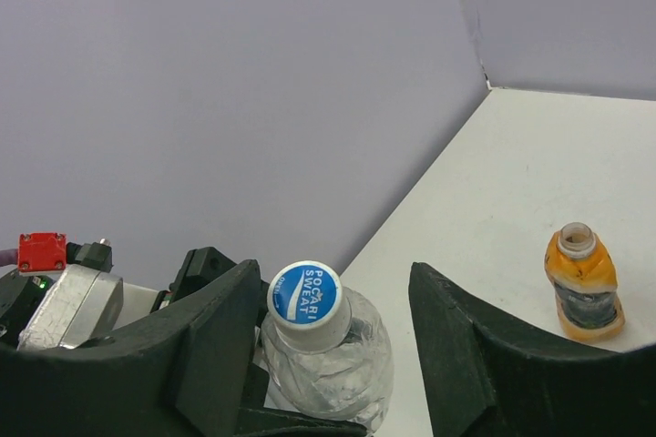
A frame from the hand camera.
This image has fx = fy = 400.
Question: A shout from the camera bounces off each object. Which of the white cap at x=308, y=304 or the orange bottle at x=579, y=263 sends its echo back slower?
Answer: the orange bottle

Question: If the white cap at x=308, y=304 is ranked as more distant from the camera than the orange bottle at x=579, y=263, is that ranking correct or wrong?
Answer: wrong

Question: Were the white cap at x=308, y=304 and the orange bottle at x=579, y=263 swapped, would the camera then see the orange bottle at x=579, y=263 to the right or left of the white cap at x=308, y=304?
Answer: left

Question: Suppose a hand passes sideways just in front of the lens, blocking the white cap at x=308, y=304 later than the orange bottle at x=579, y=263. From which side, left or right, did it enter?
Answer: right

